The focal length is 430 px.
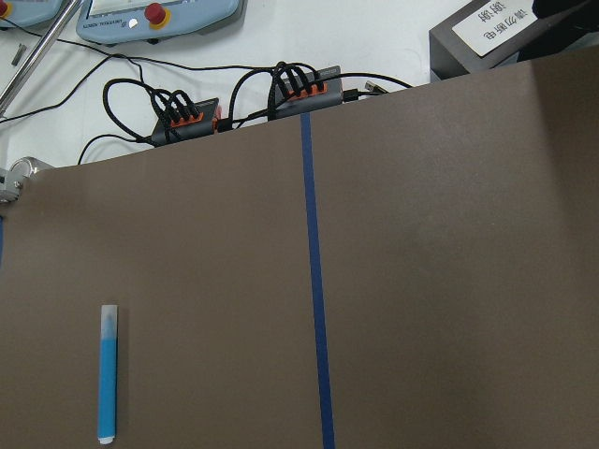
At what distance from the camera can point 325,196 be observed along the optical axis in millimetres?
421

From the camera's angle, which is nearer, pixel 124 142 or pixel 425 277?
pixel 425 277

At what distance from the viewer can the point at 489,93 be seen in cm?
39.8

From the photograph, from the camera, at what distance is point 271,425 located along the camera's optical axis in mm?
380

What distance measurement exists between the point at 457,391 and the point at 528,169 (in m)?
0.196

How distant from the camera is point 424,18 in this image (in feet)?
1.826

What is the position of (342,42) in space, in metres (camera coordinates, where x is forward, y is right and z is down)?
(0.584, 0.057, -0.244)

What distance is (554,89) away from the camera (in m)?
0.382

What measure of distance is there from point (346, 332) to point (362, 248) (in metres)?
0.077

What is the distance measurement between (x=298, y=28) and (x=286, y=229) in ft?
1.113

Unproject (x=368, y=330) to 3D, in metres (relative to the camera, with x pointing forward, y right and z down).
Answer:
(0.376, 0.060, 0.094)

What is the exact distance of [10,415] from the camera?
465 millimetres

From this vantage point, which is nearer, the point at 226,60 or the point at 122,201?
the point at 122,201

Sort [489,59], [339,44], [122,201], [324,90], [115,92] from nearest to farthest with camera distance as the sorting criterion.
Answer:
[489,59], [122,201], [324,90], [339,44], [115,92]

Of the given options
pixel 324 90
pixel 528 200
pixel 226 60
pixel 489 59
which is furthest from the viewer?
pixel 226 60

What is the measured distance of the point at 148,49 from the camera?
0.688 metres

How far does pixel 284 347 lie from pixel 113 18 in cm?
59.7

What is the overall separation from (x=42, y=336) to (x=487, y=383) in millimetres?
456

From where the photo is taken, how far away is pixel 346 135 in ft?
1.414

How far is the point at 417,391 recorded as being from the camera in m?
0.352

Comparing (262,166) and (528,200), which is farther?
(262,166)

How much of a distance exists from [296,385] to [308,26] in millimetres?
478

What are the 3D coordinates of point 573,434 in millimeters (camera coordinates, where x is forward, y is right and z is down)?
(314, 200, 155)
